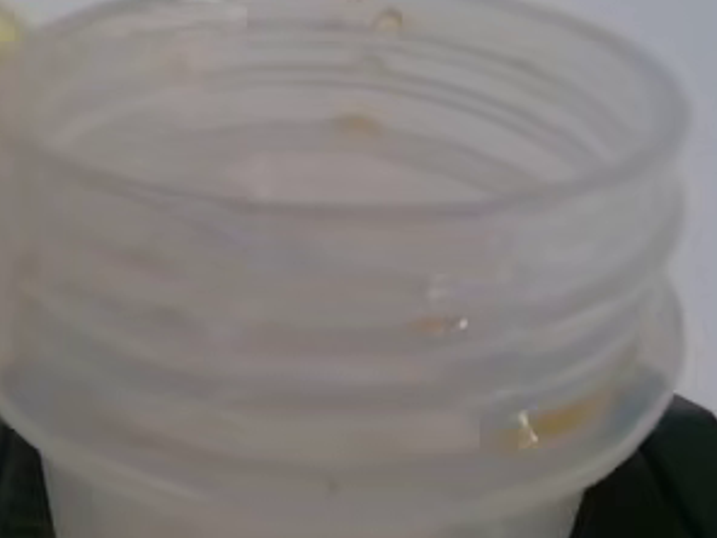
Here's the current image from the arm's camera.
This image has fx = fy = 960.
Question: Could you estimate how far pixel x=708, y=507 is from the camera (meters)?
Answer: about 0.07 meters

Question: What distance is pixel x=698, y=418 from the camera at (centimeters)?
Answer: about 8 centimeters

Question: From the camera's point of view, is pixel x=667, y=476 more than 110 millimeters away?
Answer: nope

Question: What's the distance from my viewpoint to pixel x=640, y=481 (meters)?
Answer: about 0.07 meters

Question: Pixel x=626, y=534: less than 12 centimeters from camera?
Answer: yep

